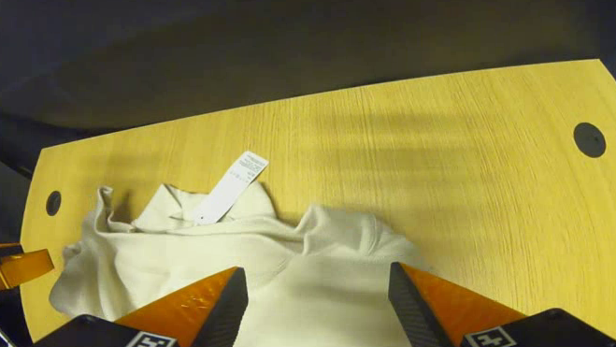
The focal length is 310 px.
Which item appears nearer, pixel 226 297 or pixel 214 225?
pixel 226 297

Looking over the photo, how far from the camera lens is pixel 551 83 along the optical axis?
31.0cm

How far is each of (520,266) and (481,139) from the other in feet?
0.564

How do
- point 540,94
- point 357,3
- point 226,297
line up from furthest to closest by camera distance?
point 540,94, point 357,3, point 226,297

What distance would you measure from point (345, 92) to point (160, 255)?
0.334m

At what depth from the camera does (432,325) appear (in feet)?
0.292

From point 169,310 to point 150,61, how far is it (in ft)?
1.043

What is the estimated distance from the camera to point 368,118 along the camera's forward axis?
0.353 metres

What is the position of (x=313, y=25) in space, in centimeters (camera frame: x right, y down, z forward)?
(0.5, -16.8, 26.7)

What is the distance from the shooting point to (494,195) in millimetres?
277

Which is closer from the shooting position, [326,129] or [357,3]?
[357,3]

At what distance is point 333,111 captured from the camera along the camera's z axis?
367 mm

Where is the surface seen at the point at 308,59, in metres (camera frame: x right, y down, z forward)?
(-0.001, -0.147, 0.319)

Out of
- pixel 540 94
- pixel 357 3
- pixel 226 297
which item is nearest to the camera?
pixel 226 297

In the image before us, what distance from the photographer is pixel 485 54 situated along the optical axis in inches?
12.10

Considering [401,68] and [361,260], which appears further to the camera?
[401,68]

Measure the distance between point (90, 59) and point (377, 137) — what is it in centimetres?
37.8

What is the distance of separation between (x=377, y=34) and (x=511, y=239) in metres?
0.288

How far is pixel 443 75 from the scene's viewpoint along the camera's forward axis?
1.162ft

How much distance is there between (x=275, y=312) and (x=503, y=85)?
419 mm

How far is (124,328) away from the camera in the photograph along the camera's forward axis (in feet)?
0.250

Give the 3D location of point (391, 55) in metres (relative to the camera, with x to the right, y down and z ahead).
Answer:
(0.098, -0.155, 0.315)

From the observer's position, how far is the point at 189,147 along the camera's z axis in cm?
39.0
